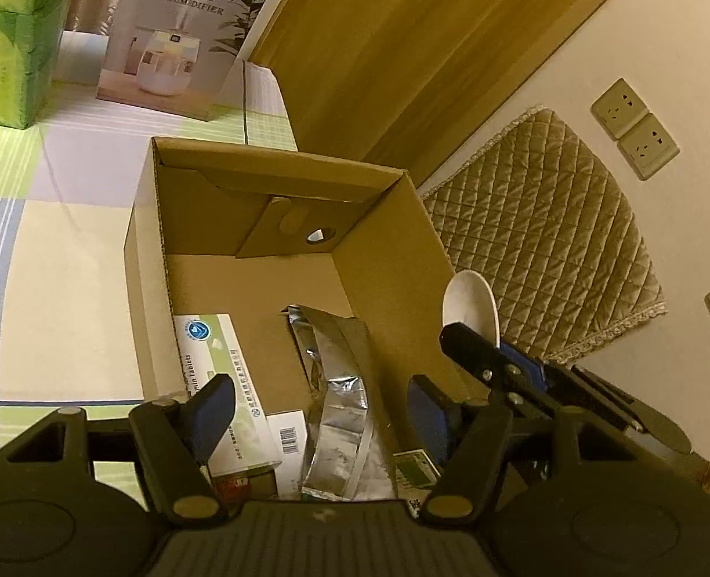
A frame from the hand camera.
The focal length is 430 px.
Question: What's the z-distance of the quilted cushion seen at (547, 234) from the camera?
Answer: 670 millimeters.

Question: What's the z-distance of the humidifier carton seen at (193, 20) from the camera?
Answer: 325 millimeters.

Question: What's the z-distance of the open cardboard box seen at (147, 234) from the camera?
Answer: 224 millimeters.

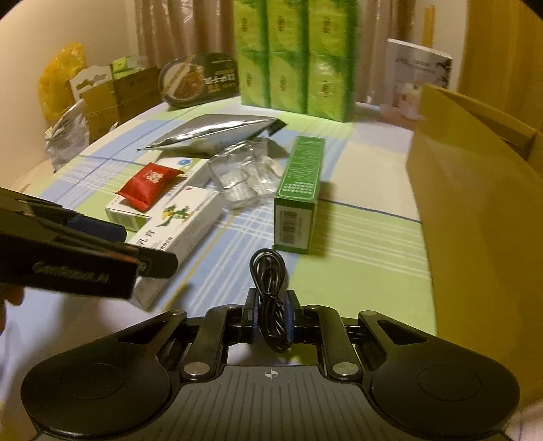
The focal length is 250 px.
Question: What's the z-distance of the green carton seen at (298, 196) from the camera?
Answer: 176 millimeters.

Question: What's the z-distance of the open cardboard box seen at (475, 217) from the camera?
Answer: 122 millimeters.

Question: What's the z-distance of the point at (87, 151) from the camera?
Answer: 402 millimeters.

